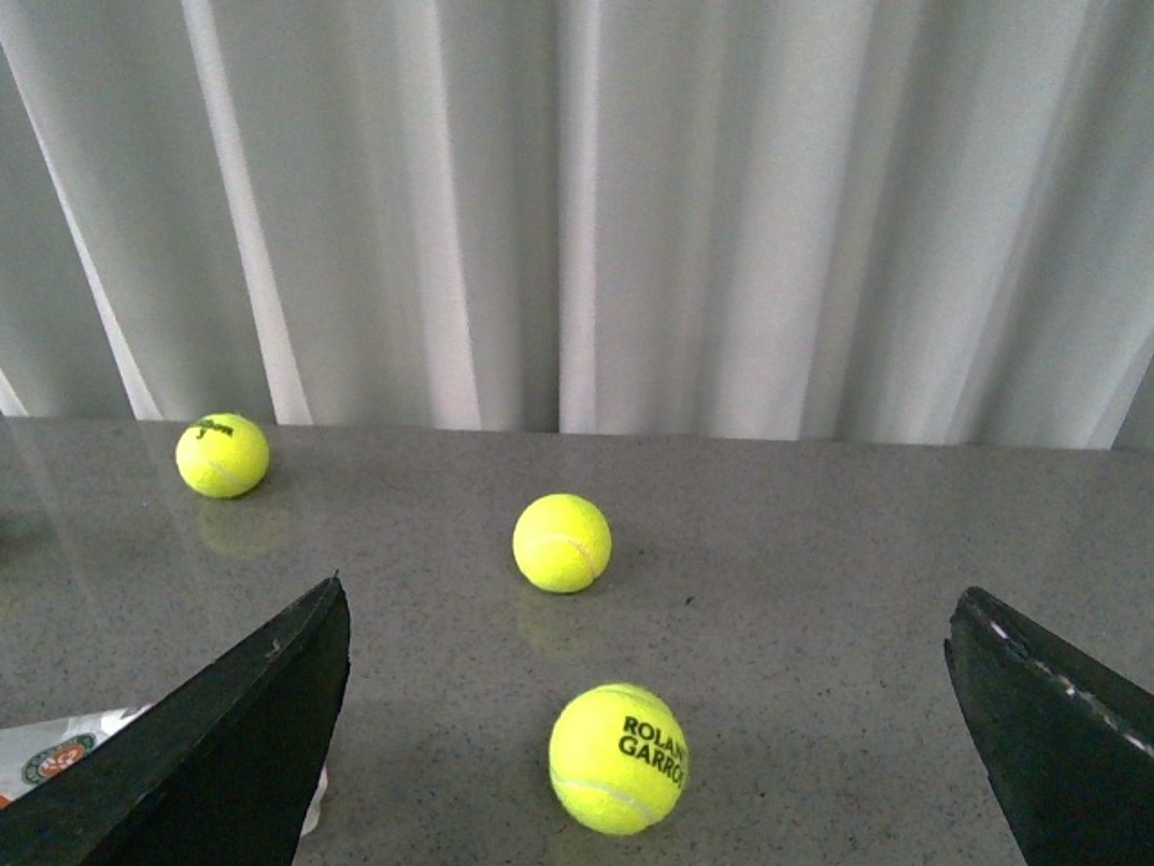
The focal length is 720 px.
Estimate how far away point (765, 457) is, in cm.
67.5
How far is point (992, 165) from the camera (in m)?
0.560
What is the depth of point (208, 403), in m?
0.737
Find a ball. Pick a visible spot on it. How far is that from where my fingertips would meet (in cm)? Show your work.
Where the fingertips would meet: at (634, 603), depth ~ 10.0 cm
Ball: at (563, 542), depth ~ 47.3 cm
Ahead = object depth - fingertip depth = 47.3 - 10.0 = 37.3 cm
Right of the fingertips ~ -1.7 cm
Down from the fingertips ~ 4.3 cm
Straight-line distance = sqrt(ahead**2 + right**2 + down**2) = sqrt(37.3**2 + (-1.7)**2 + 4.3**2) = 37.6 cm
